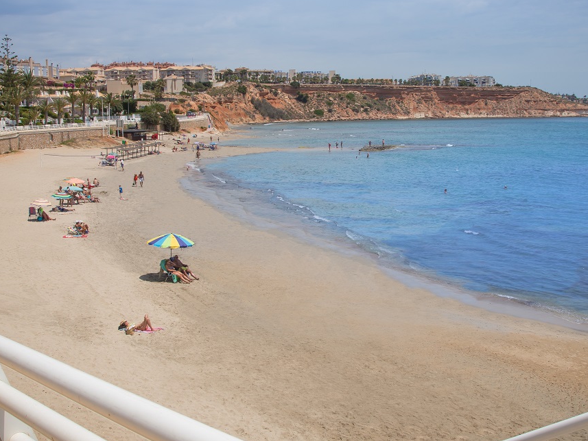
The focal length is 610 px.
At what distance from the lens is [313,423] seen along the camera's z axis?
9964mm

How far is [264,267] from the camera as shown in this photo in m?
21.3

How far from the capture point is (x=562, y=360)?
1327 cm

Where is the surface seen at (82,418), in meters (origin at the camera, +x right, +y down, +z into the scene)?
(-2.81, 2.63, 8.30)

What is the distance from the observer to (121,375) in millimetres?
11364

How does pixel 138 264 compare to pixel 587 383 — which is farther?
pixel 138 264

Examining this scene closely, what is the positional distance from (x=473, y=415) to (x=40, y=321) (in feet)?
31.1

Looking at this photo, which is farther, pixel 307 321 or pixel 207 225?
pixel 207 225

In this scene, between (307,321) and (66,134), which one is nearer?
(307,321)

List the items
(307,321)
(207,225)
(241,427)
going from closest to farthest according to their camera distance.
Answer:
(241,427) < (307,321) < (207,225)

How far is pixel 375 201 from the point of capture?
38882mm

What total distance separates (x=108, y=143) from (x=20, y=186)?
36032 mm

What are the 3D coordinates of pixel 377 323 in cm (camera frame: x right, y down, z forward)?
(214, 262, 1570)

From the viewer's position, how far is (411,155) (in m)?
74.8

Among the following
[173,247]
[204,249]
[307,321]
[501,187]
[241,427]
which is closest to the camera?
[241,427]

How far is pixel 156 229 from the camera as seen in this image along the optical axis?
27.3 metres

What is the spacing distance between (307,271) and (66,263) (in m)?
7.90

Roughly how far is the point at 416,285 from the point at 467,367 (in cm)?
699

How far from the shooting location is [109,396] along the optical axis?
150 centimetres

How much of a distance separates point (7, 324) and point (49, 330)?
2.95 feet

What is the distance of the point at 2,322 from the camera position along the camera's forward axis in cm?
1340

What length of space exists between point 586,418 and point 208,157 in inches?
2733

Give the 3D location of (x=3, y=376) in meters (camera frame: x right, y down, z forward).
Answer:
(-0.97, 0.52, 2.09)
